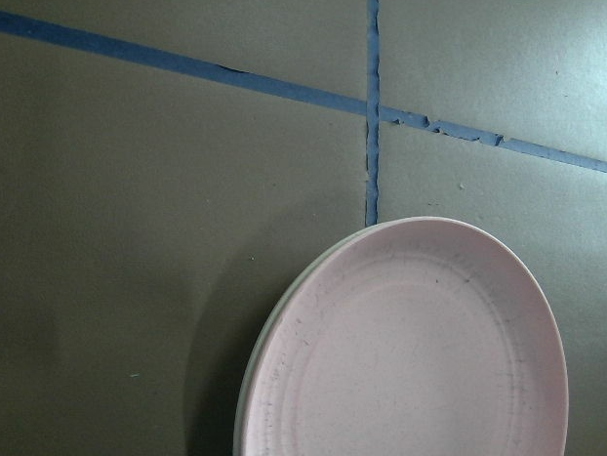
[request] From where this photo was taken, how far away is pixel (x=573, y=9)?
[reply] about 41.6cm
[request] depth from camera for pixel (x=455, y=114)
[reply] about 33.1cm
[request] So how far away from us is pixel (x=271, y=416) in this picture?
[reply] about 23.1cm
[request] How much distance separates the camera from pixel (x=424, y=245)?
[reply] about 27.2cm
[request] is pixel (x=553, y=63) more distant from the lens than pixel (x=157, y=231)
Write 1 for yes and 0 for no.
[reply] 1
